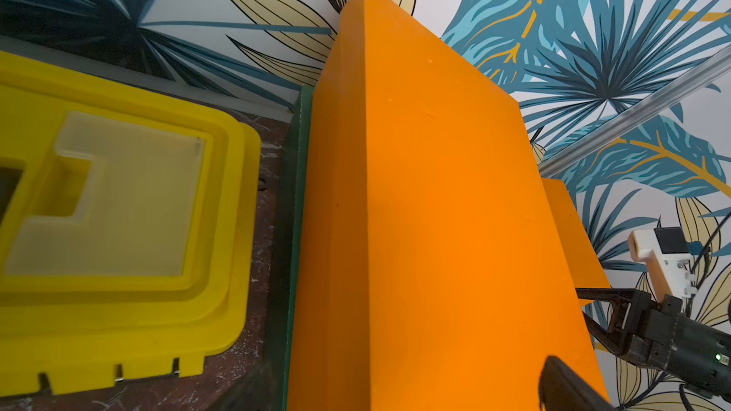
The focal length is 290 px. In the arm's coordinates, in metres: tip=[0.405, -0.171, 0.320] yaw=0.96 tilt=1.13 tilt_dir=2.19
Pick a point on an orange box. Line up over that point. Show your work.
Orange box: at (438, 309)
Spot straight below the gripper: (332, 377)
Offset right in the image ≈ 0.068 m
Offset up in the image ≈ 0.038 m
Image right, in the arm's axes = (cos(yaw), sin(yaw)) = (cos(0.96), sin(0.96)) = (0.574, 0.819)
Image up, in the arm's axes = (-sin(yaw), cos(yaw)) = (-0.819, 0.574)
Move = offset right × image right + offset up × image up = 0.068 × (0.574, 0.819) + 0.038 × (-0.819, 0.574) = (0.008, 0.078) m
Target = tip + move = (0.405, -0.171) + (0.008, 0.078) = (0.413, -0.093) m
Distance to move = √(0.008² + 0.078²) = 0.078 m
Already lined up (within 0.02 m)? 0.078 ≥ 0.02, so no
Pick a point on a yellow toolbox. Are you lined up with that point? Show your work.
Yellow toolbox: at (128, 170)
Spot straight below the gripper: (332, 377)
Offset right in the image ≈ -0.121 m
Offset up in the image ≈ 0.105 m
Image right, in the arm's axes = (cos(yaw), sin(yaw)) = (cos(0.96), sin(0.96)) = (0.574, 0.819)
Image up, in the arm's axes = (-sin(yaw), cos(yaw)) = (-0.819, 0.574)
Move = offset right × image right + offset up × image up = -0.121 × (0.574, 0.819) + 0.105 × (-0.819, 0.574) = (-0.155, -0.039) m
Target = tip + move = (0.405, -0.171) + (-0.155, -0.039) = (0.250, -0.210) m
Distance to move = √((-0.155)² + (-0.039)²) = 0.160 m
Lined up (within 0.02 m)? 0.160 ≥ 0.02, so no
